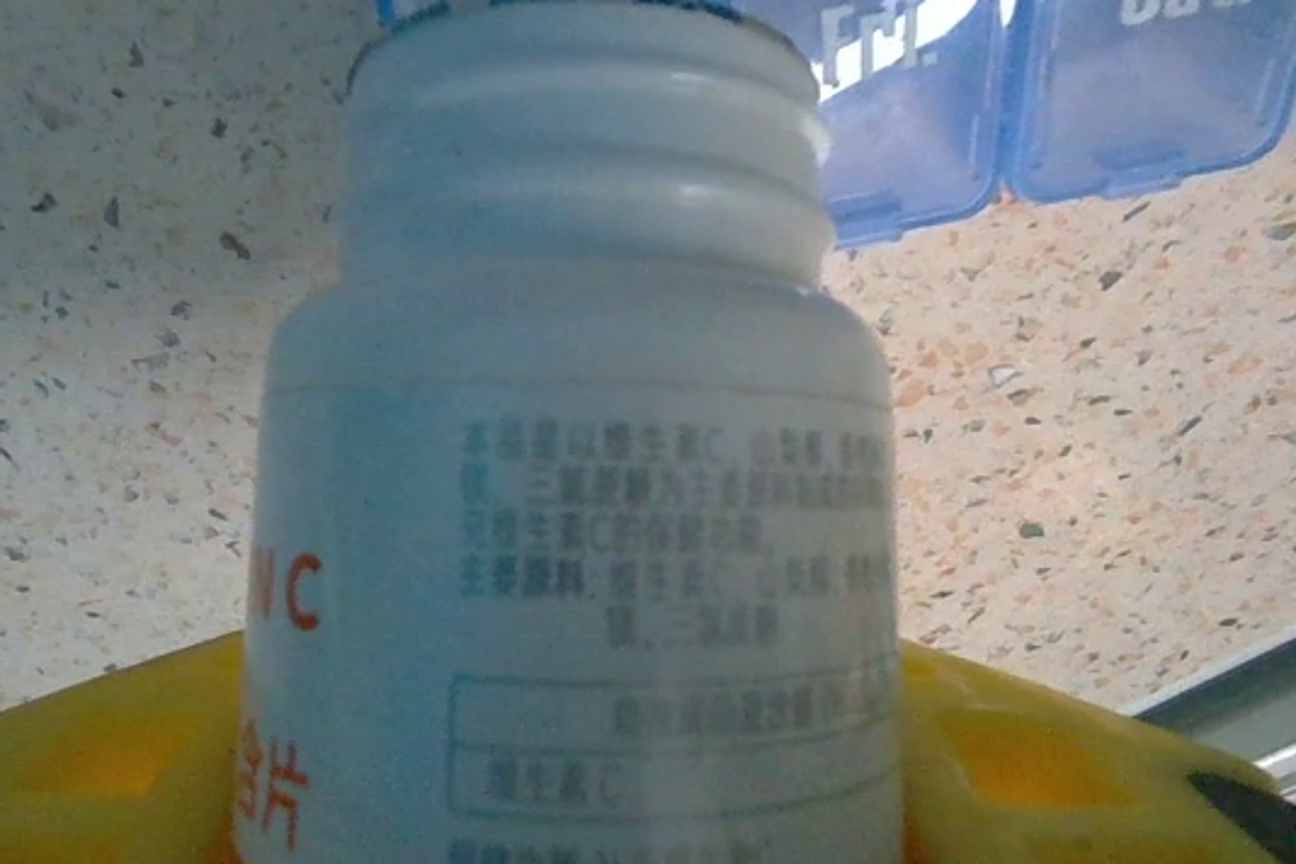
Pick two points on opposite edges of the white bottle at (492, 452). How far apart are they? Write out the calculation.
Physical span ≈ 4.6 cm
Edges: (260, 452), (889, 452)
Span in pixels = 889 − 260 = 629 px
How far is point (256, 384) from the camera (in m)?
0.127
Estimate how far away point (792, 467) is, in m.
0.062
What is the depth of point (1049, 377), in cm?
13.7
